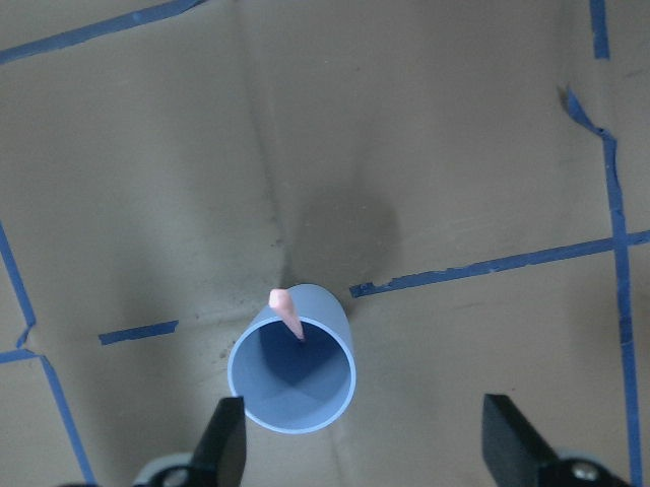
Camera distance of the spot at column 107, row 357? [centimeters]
41.0 centimeters

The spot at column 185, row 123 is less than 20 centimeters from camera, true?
no

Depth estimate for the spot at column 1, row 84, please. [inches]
14.3 inches

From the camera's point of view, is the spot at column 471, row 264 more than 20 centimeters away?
yes

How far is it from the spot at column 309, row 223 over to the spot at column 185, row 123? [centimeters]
12.2 centimeters

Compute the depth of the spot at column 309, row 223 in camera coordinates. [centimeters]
37.0 centimeters

